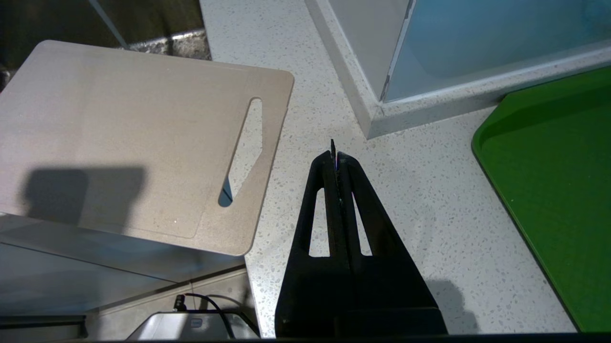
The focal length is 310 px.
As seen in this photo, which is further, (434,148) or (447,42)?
(434,148)

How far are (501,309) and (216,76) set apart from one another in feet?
1.482

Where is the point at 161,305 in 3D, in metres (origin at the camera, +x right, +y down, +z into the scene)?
(-0.592, 0.546, 1.245)

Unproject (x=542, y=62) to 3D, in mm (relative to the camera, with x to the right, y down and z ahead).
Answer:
(302, -141, 386)

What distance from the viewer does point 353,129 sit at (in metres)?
0.408

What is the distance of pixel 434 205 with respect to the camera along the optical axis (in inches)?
14.08

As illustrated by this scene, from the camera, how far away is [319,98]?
1.416ft

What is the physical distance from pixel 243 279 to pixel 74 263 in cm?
68.0

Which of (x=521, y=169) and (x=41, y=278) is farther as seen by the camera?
(x=41, y=278)

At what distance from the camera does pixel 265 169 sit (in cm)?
38.5

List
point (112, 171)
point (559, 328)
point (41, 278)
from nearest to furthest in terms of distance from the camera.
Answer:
point (559, 328) → point (112, 171) → point (41, 278)

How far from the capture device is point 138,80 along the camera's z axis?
0.443m

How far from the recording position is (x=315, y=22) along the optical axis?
1.585ft

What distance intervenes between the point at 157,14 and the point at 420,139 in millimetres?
649

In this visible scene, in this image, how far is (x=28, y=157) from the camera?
394 mm

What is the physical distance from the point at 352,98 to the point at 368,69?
0.173ft

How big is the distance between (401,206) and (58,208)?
0.408 meters

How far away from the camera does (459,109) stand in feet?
1.313

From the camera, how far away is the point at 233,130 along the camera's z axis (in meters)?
0.411

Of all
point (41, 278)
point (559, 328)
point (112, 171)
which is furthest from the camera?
point (41, 278)

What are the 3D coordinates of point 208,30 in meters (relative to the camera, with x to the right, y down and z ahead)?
(-0.158, -0.231, 0.495)

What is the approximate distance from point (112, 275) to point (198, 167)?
679 millimetres

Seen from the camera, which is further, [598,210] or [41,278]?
[41,278]
